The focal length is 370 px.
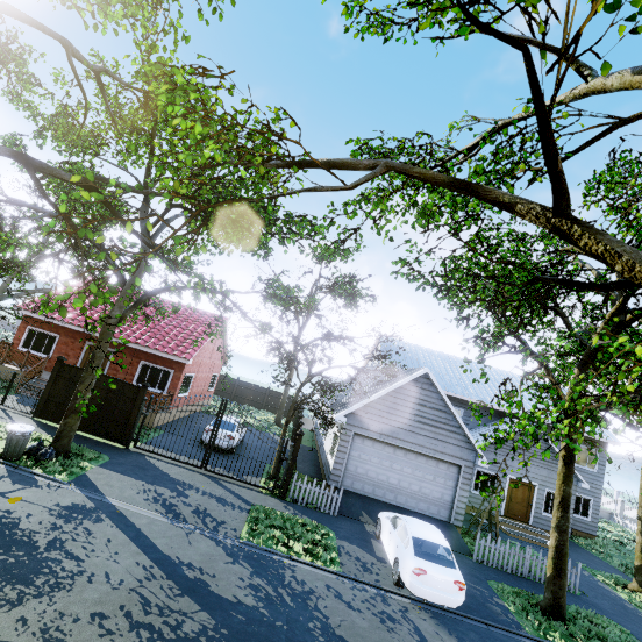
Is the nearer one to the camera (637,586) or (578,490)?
(637,586)

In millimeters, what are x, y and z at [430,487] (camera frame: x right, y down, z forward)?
(4817, 7352, 17299)

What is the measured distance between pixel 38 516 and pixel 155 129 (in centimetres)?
1298

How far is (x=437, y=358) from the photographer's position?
97.7ft

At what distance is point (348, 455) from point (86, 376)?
11.2 meters

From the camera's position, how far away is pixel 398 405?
57.8 ft

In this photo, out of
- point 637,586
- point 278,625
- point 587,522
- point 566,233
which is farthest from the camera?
point 587,522

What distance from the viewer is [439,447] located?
17.4 m

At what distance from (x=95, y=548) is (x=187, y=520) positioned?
301cm

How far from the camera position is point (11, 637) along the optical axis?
5617 mm

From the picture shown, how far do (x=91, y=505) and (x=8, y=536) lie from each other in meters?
2.41

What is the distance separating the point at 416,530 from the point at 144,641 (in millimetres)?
8197

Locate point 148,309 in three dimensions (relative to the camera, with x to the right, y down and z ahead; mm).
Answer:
(-11501, -785, 24029)

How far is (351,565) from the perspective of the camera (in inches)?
456

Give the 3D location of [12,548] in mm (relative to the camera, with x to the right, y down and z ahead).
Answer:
(-6258, 4575, 7430)

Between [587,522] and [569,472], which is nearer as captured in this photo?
[569,472]

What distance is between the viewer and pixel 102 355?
510 inches

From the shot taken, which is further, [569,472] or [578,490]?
[578,490]

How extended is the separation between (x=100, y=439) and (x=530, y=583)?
57.2ft

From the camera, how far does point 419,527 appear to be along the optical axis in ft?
40.2

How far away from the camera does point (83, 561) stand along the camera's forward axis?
25.6ft

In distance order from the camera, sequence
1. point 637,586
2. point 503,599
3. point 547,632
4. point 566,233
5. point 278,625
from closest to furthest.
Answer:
point 566,233, point 278,625, point 547,632, point 503,599, point 637,586

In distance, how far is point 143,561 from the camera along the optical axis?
848cm
